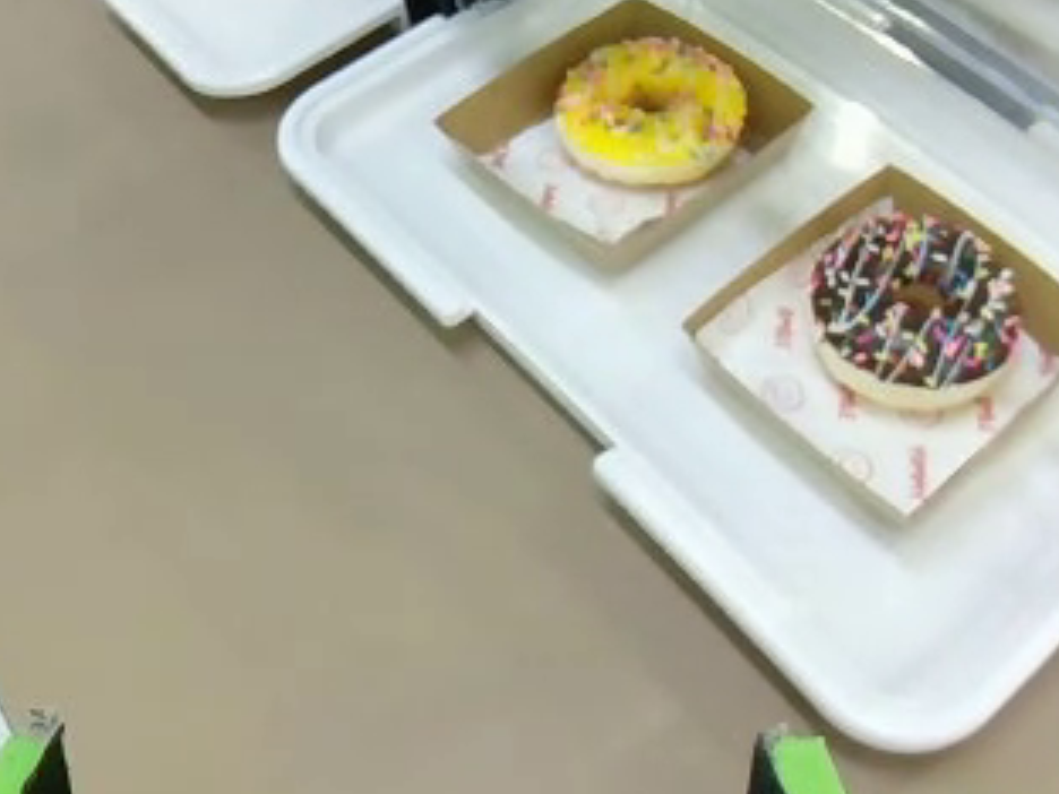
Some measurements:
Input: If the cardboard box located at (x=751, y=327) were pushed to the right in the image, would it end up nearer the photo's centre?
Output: no
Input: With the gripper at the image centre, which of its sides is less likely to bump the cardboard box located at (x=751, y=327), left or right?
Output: left
